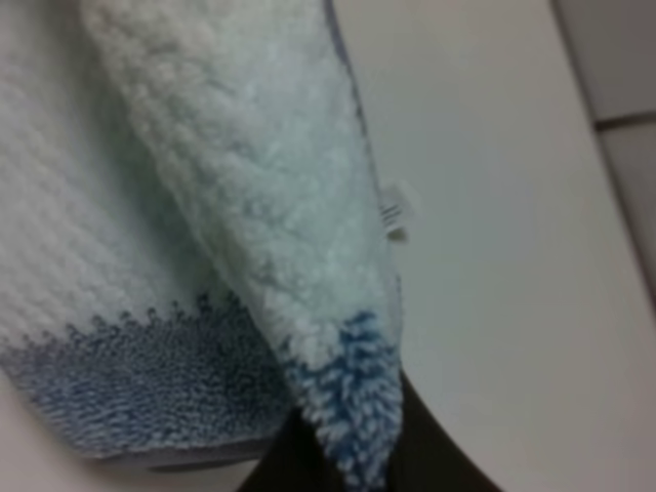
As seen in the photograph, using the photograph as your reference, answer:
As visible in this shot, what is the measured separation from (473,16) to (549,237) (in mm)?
124

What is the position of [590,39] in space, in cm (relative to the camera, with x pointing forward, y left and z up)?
(33.3, -13.8, 10.9)

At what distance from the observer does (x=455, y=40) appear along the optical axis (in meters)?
0.310

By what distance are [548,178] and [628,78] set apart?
63 millimetres

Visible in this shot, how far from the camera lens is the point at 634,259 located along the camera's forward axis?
1.230 ft

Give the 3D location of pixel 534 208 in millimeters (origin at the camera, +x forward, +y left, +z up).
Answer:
(339, -110, 20)

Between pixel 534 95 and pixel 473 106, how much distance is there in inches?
1.81

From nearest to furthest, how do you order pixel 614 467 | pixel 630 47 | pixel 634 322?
1. pixel 614 467
2. pixel 630 47
3. pixel 634 322

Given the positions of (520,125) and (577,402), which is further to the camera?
(520,125)

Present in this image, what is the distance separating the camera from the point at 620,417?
9.3cm

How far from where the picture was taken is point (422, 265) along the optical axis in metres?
0.301

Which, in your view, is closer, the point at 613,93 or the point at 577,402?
the point at 577,402

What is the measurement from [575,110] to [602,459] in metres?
0.296

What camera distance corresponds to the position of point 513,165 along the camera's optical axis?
0.330 m

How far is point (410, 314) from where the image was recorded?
0.300 meters

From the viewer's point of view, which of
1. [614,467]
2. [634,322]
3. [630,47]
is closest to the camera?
[614,467]

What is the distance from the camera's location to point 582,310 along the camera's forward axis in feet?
1.169

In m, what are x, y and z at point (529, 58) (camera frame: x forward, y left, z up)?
(0.337, -0.107, 0.100)

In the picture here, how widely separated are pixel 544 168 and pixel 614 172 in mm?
48

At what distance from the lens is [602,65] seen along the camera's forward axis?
334mm

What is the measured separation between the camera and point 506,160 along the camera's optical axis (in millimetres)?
327

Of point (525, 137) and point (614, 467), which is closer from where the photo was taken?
point (614, 467)
